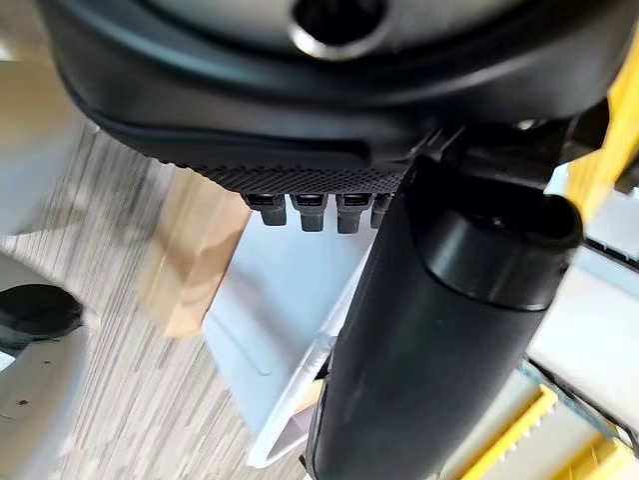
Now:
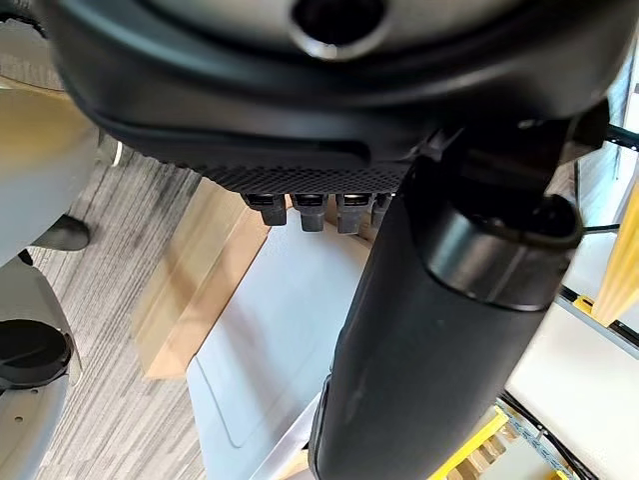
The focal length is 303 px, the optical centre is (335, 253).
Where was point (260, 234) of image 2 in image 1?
hidden
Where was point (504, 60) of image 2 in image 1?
on the gripper
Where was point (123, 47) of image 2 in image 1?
on the gripper
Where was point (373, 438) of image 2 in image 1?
on the gripper
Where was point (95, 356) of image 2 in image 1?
[104, 332]
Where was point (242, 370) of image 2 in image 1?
[257, 309]
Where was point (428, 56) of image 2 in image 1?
on the gripper
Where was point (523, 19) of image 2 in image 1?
on the gripper
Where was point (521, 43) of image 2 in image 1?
on the gripper
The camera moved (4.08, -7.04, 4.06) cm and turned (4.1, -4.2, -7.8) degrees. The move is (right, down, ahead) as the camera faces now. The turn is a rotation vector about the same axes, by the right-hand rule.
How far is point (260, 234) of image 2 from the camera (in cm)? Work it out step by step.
In image 1: hidden, so can't triangulate
Estimated depth ~ 52.2 cm
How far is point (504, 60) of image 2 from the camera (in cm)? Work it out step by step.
In image 1: it moves with the camera, so can't triangulate
Estimated depth ~ 3.9 cm
